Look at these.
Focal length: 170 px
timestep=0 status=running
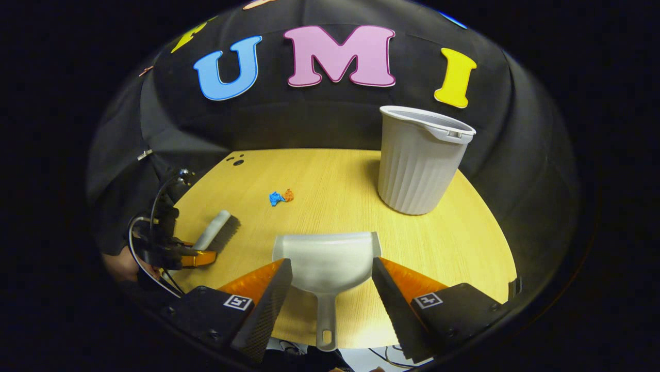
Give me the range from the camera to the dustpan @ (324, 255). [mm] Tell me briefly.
Somewhere near 287 mm.
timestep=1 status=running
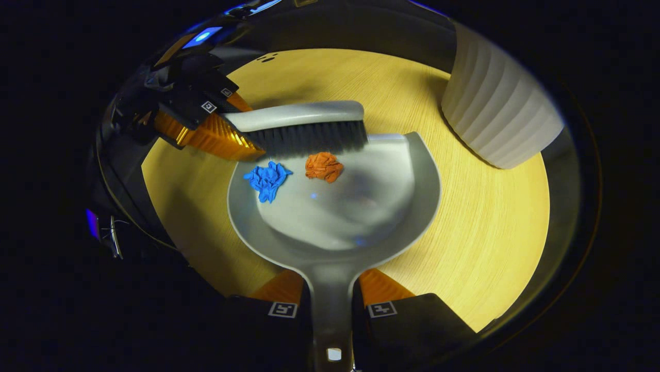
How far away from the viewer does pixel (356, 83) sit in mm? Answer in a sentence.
The camera is 235 mm from pixel (356, 83).
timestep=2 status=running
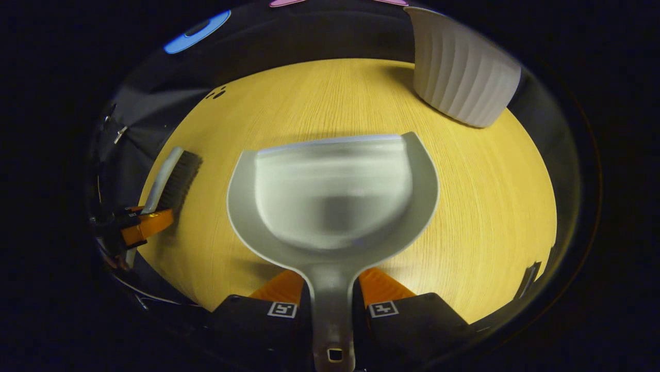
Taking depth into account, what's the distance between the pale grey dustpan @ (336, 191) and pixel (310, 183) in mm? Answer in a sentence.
I'd say 28 mm.
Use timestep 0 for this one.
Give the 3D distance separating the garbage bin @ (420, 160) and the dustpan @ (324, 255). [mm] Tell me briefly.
Best guess: 267 mm.
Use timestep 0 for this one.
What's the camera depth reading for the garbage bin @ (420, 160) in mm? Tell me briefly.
Roughly 267 mm from the viewpoint.
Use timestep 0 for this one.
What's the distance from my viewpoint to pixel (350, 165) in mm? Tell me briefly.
Estimated at 567 mm.
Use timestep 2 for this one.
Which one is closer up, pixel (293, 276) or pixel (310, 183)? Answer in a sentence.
Pixel (293, 276) sits closer.
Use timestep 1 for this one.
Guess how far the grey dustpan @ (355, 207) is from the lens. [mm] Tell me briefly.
Roughly 152 mm from the viewpoint.
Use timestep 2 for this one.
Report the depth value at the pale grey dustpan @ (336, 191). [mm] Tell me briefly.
Close to 162 mm.
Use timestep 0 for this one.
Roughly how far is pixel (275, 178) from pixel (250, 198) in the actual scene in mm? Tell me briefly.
~119 mm
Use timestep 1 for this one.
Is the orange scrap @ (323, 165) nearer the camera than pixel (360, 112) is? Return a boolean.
false
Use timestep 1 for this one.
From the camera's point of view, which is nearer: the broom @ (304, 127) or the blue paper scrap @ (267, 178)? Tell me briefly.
The broom.
